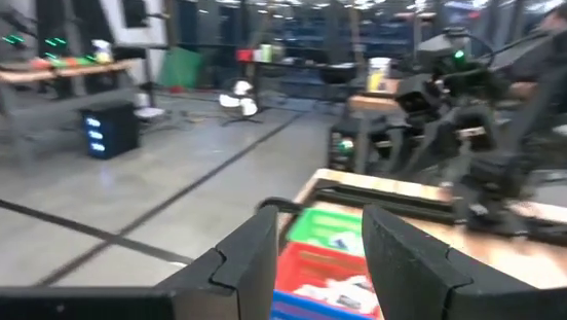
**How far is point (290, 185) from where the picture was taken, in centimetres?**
~281.5 cm

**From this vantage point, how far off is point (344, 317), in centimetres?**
~40.2 cm

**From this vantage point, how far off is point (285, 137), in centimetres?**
~400.6 cm

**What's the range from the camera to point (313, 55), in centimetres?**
~431.9 cm

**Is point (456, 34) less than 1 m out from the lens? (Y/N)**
Y

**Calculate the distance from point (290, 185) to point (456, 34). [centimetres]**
~236.5 cm

